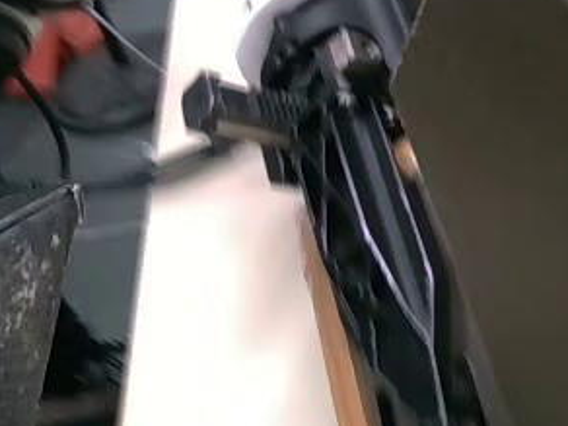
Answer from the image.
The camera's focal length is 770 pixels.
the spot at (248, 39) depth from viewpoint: 21 centimetres
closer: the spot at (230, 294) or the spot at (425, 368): The spot at (425, 368)
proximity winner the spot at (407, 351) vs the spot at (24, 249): The spot at (24, 249)
